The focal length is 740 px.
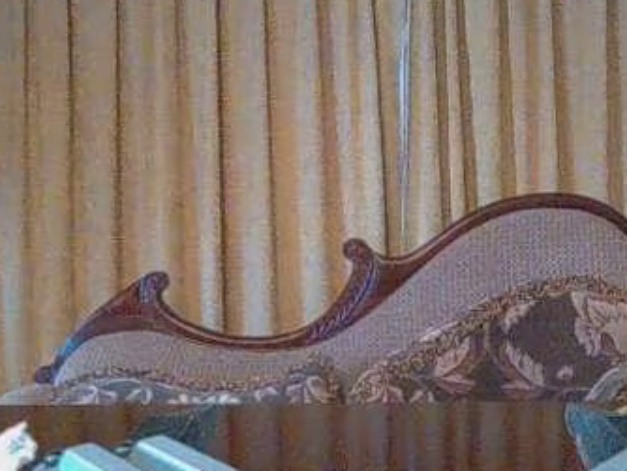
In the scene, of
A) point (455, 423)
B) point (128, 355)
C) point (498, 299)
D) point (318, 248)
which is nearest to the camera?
point (455, 423)

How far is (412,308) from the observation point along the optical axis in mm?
1917

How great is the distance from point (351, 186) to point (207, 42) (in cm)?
70.1

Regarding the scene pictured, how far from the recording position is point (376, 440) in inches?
25.95

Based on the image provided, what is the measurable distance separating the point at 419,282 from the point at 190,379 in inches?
25.19

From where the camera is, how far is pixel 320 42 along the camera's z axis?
2.510m

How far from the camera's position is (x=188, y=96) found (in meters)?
2.562

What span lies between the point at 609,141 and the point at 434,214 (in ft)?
2.107

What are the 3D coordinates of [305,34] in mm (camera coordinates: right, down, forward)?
(-24, -682, 2513)

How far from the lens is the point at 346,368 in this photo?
1887 mm

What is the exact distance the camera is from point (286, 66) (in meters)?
2.523

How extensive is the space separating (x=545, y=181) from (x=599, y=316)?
91.0 cm

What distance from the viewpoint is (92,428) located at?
728mm

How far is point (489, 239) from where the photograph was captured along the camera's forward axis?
1.915 m

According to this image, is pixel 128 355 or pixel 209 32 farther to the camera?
pixel 209 32

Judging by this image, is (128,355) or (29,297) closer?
(128,355)

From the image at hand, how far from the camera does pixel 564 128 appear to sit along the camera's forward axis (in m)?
2.446

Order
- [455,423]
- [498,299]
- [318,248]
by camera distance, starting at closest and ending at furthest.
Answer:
[455,423] < [498,299] < [318,248]

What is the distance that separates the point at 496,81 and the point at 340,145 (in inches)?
22.45

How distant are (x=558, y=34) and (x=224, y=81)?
1145mm

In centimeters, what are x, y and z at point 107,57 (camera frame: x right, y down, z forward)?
(-70.8, -61.9, 260.5)

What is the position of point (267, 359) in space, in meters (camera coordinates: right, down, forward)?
(-0.117, 0.325, 1.937)

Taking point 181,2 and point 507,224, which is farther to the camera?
point 181,2
